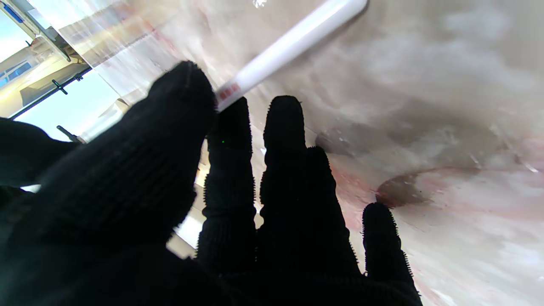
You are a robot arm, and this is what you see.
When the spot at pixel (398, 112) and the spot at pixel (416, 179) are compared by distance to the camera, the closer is the spot at pixel (398, 112).
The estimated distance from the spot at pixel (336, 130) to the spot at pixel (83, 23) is 41 centimetres.
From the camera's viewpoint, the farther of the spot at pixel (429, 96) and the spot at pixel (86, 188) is the spot at pixel (429, 96).
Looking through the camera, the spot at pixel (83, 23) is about 33 centimetres away.
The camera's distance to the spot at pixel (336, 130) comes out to 13 centimetres.
